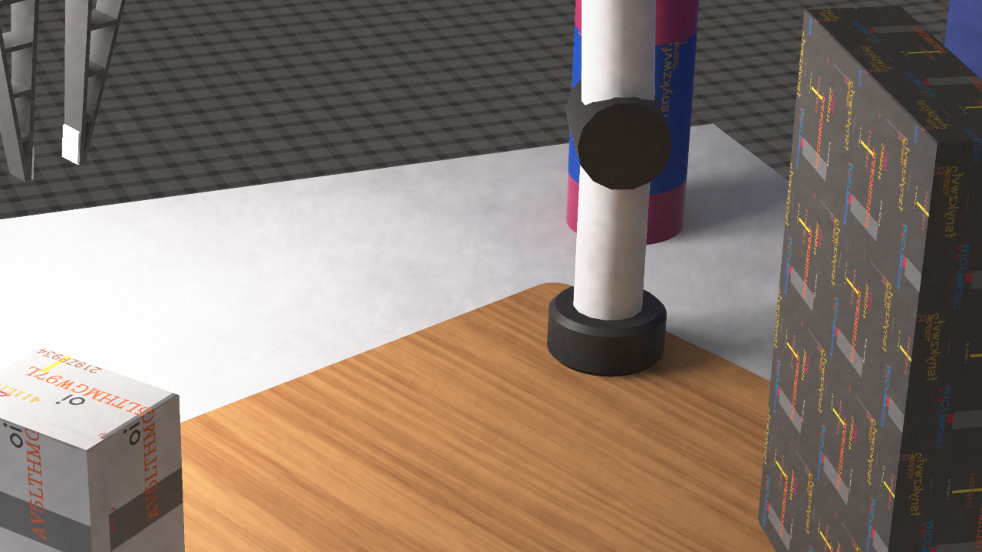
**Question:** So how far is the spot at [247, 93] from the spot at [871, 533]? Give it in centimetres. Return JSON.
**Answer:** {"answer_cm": 307}

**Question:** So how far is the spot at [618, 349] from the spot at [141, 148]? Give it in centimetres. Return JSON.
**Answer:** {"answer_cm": 251}

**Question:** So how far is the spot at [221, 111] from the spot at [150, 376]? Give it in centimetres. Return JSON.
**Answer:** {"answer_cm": 260}

